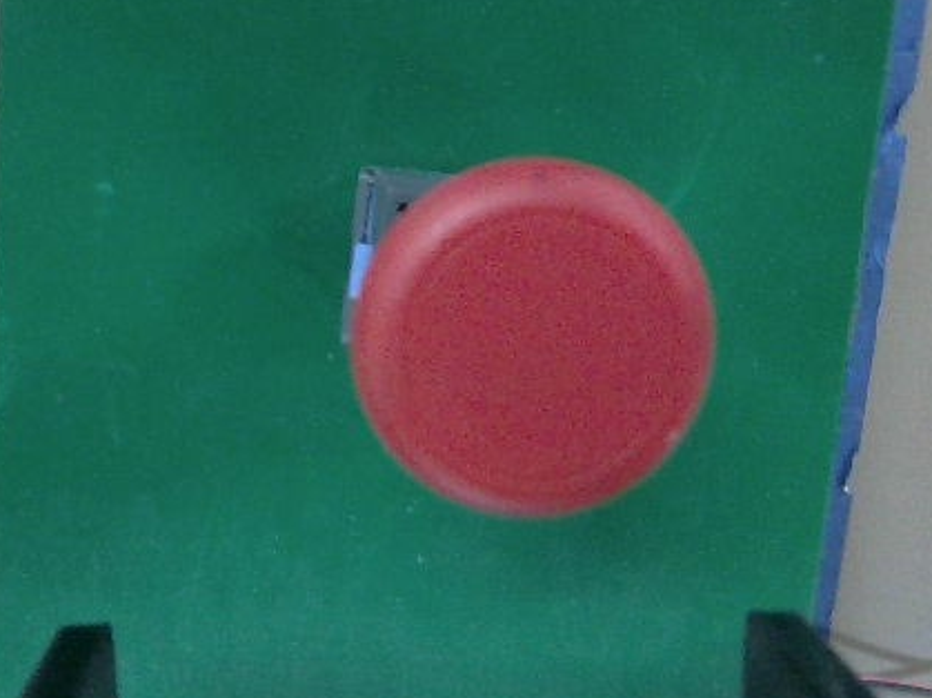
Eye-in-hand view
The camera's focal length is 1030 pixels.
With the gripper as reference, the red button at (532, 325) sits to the right.
